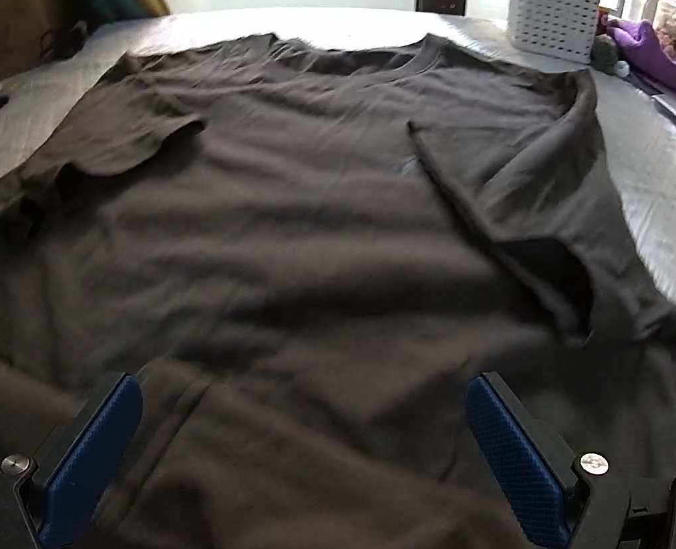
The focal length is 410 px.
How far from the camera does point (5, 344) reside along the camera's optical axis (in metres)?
0.167

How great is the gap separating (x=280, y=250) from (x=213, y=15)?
1.493 feet

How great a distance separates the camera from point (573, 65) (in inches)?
13.90

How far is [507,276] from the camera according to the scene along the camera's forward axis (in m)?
0.180

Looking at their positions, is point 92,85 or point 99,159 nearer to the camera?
point 99,159

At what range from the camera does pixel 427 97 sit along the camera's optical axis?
0.292m

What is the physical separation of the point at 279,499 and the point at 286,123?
0.238 meters

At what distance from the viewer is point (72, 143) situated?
265 millimetres

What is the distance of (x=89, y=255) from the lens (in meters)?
0.203

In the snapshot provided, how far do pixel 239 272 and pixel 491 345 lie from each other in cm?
11.7

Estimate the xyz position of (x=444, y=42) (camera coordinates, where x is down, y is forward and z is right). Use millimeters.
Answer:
(-215, 333, 104)

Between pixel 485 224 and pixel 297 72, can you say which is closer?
pixel 485 224

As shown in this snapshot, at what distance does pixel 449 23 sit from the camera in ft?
1.375

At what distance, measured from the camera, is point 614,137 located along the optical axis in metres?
0.268

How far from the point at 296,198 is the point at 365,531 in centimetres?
16.9

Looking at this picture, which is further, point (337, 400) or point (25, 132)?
point (25, 132)

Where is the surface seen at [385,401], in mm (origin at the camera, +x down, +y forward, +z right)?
(48, 151, 19)

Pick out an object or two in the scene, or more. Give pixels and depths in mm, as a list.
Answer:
- white basket (556,6): 317 mm
- dark grey T-shirt (308,233): 208 mm
